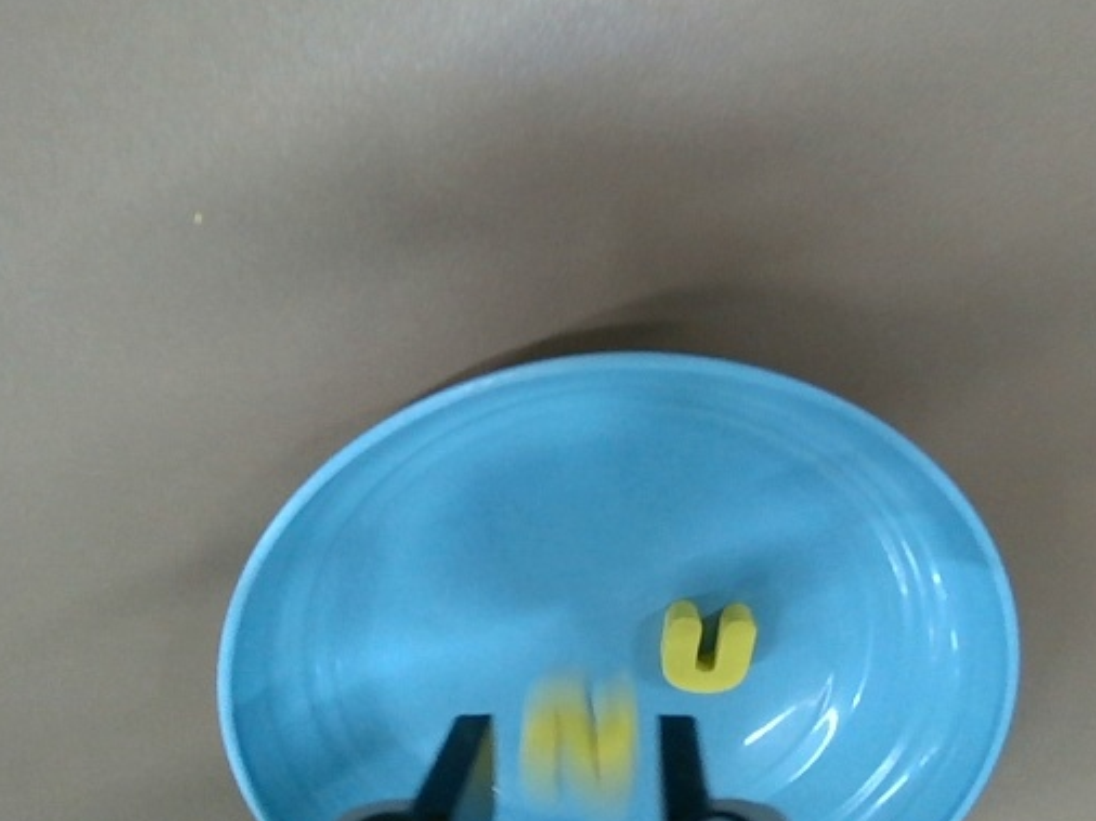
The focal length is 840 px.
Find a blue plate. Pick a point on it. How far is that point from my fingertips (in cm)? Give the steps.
Where the fingertips would meet: at (573, 762), depth: about 16.4 cm
Blue plate: at (501, 542), depth: about 20.6 cm
Forward = object depth - fingertip depth = 20.6 - 16.4 = 4.2 cm
Right of the fingertips: about -2.0 cm
Down from the fingertips: about -3.8 cm
Total distance = sqrt(forward^2 + right^2 + down^2) = sqrt(4.2^2 + (-2.0)^2 + (-3.8)^2) = 6.0 cm
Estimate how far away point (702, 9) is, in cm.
16.6
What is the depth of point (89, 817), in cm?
24.1
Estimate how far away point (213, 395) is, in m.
0.19
